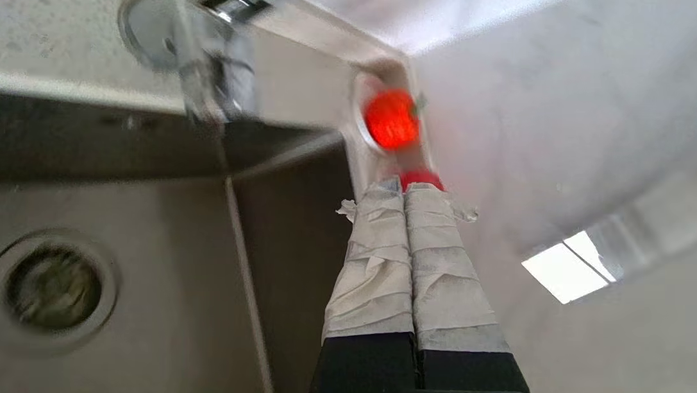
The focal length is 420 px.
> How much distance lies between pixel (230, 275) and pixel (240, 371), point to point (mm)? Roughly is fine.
131
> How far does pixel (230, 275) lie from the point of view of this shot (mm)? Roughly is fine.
588
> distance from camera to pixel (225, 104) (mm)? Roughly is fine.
273
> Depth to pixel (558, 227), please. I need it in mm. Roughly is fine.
517
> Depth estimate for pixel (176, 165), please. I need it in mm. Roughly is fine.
494
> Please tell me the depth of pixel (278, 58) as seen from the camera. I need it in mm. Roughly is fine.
438
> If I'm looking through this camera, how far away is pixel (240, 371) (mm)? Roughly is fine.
564
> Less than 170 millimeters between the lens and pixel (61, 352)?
No
